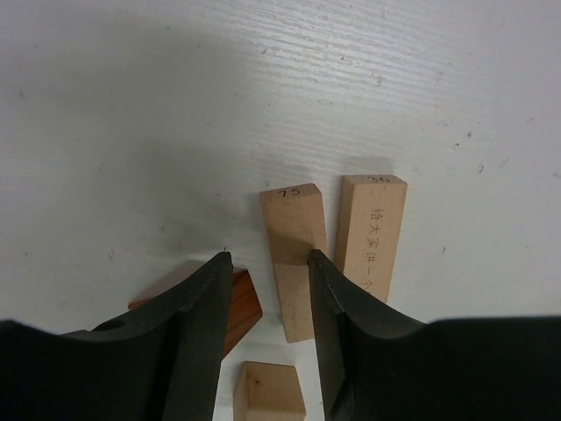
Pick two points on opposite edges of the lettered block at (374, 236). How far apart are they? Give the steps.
Real size ≈ 2.7 cm
Edges: (337, 231), (398, 240)
Size in the image = sqrt((398 - 337)^2 + (240 - 231)^2) = 62 px
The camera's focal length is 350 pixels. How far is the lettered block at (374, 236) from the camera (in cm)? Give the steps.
Depth = focal length * real size / size in the image = 350 * 2.7 / 62 = 15.2 cm
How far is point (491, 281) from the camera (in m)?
0.193
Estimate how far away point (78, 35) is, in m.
0.119
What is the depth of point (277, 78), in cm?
13.4
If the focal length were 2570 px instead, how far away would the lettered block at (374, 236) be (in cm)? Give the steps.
Depth = focal length * real size / size in the image = 2570 * 2.7 / 62 = 111.9 cm
